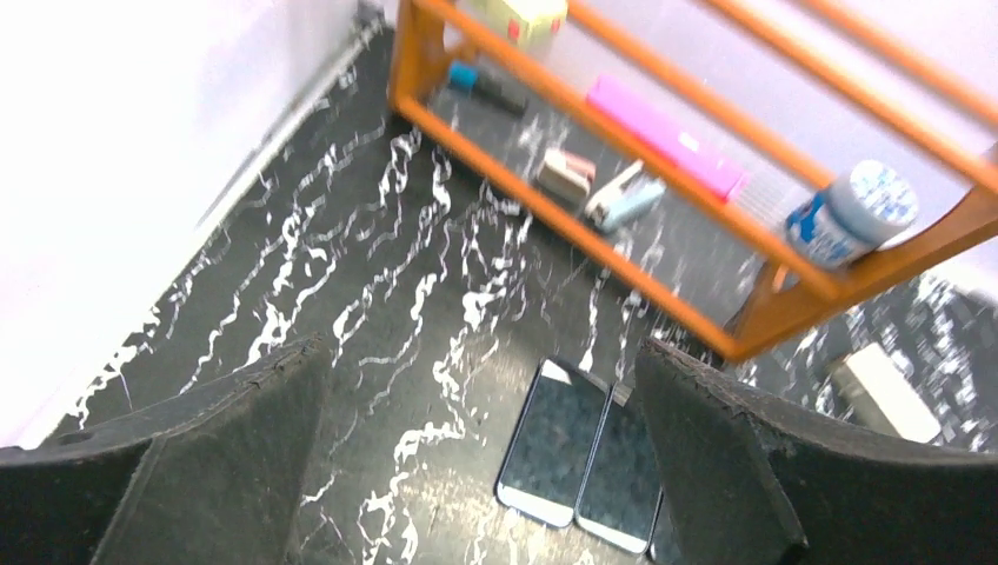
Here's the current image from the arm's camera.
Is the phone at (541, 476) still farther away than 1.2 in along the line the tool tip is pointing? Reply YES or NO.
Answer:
YES
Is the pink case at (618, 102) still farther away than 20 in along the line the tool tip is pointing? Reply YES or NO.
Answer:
NO
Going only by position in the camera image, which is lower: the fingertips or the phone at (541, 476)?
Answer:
The phone at (541, 476)
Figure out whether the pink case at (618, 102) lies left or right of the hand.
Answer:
Right
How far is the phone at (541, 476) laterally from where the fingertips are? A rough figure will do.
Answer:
Right 5 cm
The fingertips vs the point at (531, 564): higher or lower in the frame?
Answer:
Higher
